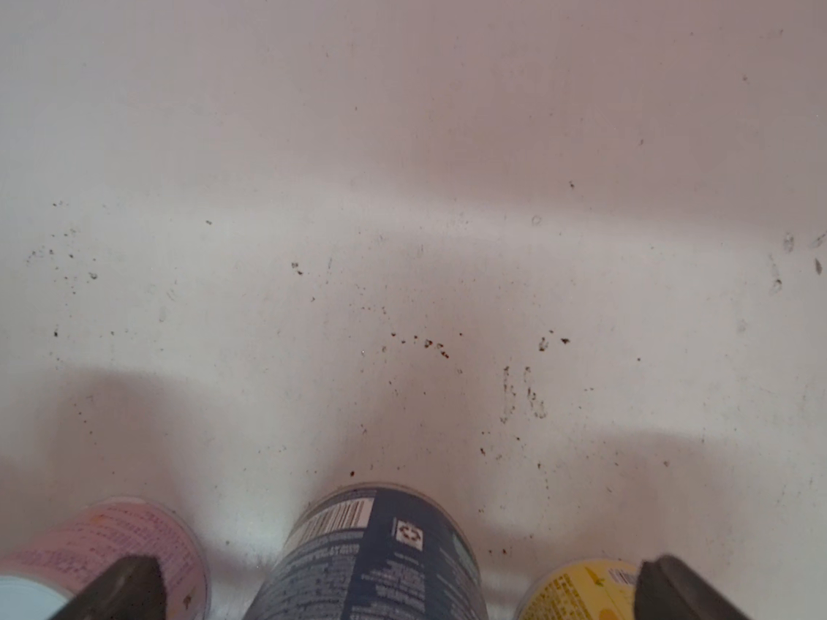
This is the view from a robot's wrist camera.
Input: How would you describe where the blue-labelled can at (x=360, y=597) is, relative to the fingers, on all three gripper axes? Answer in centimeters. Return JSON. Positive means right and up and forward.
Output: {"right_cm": -1.3, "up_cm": -3.3, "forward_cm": 2.1}
